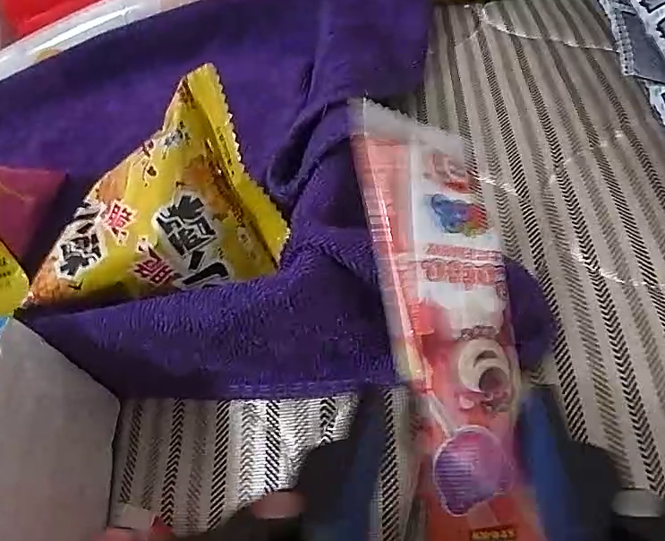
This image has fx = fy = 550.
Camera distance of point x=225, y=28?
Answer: 10.6 in
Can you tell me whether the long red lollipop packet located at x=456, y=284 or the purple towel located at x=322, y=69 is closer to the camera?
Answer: the long red lollipop packet
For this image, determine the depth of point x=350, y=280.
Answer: 5.0 in
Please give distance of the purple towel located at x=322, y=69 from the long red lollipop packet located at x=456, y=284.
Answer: 4.5 in
